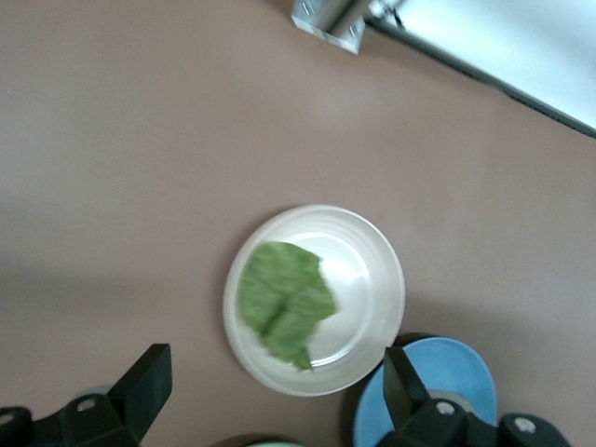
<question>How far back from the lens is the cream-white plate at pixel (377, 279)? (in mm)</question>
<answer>About 404 millimeters.</answer>
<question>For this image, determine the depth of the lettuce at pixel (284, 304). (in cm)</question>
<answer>Close to 35.5 centimeters.</answer>
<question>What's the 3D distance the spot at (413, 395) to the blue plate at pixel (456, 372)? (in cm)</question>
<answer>I get 38.9 centimeters.</answer>
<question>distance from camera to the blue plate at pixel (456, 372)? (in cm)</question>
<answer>Its depth is about 44.6 centimeters.</answer>
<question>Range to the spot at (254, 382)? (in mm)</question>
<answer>Around 373 millimeters.</answer>
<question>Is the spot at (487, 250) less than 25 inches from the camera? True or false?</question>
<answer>true</answer>
